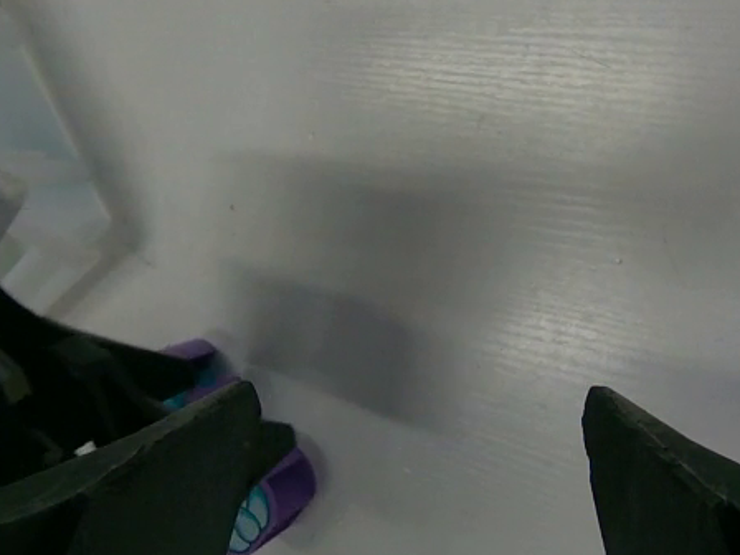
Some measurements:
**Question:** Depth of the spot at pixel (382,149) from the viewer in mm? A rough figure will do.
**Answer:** 281

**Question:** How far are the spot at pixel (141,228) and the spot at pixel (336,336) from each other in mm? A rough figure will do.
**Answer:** 142

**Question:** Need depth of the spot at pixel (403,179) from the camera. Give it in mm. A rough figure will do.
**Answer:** 277

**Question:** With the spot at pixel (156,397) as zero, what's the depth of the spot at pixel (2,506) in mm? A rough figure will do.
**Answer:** -244

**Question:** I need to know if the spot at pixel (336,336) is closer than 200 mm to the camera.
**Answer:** no

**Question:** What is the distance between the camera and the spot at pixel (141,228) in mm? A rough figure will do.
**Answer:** 382

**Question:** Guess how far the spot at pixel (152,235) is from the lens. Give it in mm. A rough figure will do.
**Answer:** 377

